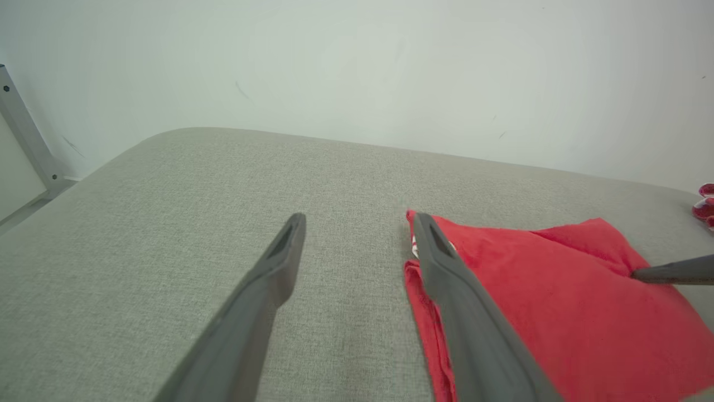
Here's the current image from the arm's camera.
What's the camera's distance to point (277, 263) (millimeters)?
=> ~78 millimeters
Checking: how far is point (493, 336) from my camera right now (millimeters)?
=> ~57 millimeters
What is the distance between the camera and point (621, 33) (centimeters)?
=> ~45.6 centimeters
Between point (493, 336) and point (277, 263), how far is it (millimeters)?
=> ~57 millimeters
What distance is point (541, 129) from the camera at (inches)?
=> ~22.1 inches
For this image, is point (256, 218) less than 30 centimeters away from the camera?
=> yes
